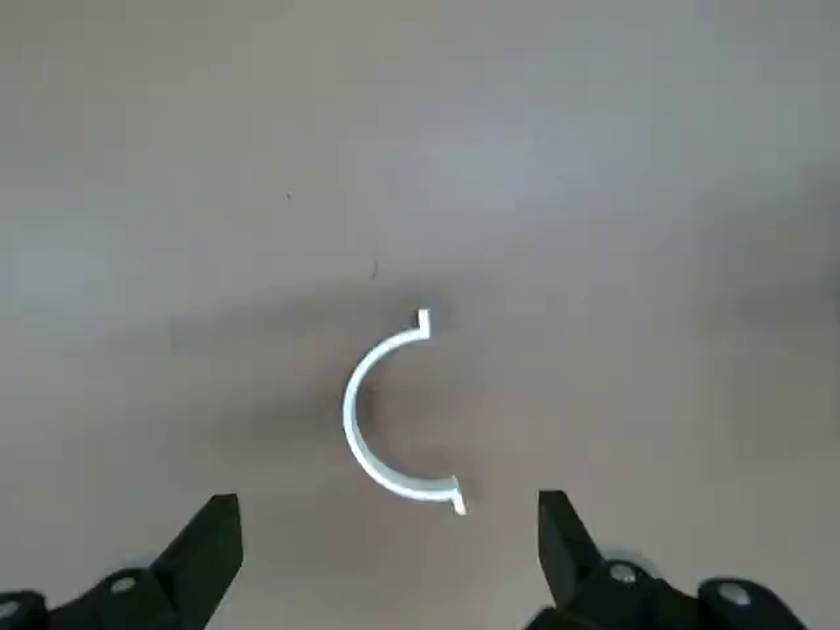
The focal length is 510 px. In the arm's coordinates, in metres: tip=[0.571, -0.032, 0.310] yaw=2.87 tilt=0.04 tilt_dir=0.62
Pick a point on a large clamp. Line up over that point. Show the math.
Large clamp: at (351, 414)
Going straight down, the gripper lands at: (422, 329)
Error right in the image ≈ -0.064 m
Error up in the image ≈ -0.078 m
Image right, in the arm's axes = (cos(yaw), sin(yaw)) = (cos(2.87), sin(2.87)) = (-0.963, 0.268)
Image up, in the arm's axes = (-sin(yaw), cos(yaw)) = (-0.268, -0.963)
Move = error right × image right + error up × image up = -0.064 × (-0.963, 0.268) + (-0.078) × (-0.268, -0.963) = (0.083, 0.058) m
Target = tip + move = (0.571, -0.032) + (0.083, 0.058) = (0.654, 0.026) m
Distance to move = √(0.083² + 0.058²) = 0.101 m
Lined up before moving (within 0.02 m)? 0.101 ≥ 0.02, so no
